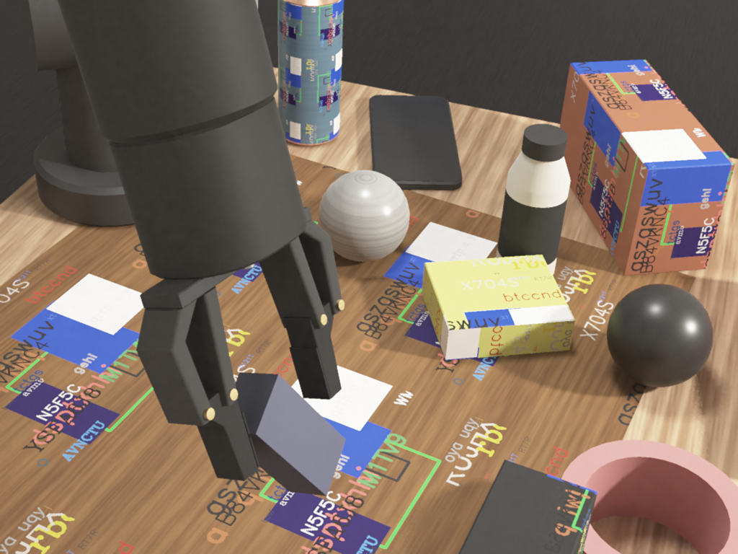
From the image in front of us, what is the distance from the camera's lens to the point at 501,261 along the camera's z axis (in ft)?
2.594

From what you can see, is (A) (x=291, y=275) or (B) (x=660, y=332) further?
(B) (x=660, y=332)

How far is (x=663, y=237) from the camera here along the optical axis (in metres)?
0.814

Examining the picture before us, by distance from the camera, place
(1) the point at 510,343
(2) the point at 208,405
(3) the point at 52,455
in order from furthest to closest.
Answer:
1. (1) the point at 510,343
2. (3) the point at 52,455
3. (2) the point at 208,405

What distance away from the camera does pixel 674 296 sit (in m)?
0.701

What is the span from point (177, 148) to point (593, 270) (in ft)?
1.625

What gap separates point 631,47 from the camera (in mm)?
2588

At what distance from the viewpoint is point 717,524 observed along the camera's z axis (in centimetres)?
59.9

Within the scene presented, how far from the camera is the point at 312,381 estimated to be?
495 millimetres

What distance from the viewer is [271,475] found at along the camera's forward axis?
48.5 cm

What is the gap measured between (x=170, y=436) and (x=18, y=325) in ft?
0.502

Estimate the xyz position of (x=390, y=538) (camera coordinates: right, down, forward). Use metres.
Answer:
(0.012, 0.145, 0.622)

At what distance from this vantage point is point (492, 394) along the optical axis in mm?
720

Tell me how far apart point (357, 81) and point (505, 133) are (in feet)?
4.697

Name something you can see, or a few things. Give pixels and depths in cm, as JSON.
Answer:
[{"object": "box", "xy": [643, 167], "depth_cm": 78.3}, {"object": "bottle", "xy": [535, 196], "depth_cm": 77.2}]

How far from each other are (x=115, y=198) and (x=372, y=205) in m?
0.197

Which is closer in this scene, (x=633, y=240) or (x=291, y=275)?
(x=291, y=275)

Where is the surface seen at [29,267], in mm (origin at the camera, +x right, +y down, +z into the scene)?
(-244, -6, 805)
